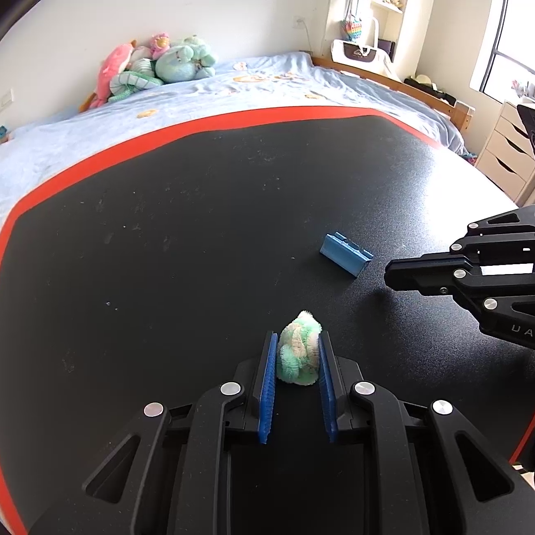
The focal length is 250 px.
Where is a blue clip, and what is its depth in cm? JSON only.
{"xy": [340, 250], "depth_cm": 16.1}
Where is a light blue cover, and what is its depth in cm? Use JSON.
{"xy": [215, 97], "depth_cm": 59.5}
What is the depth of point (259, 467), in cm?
9.4
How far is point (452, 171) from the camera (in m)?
0.299
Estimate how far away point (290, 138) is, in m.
0.281
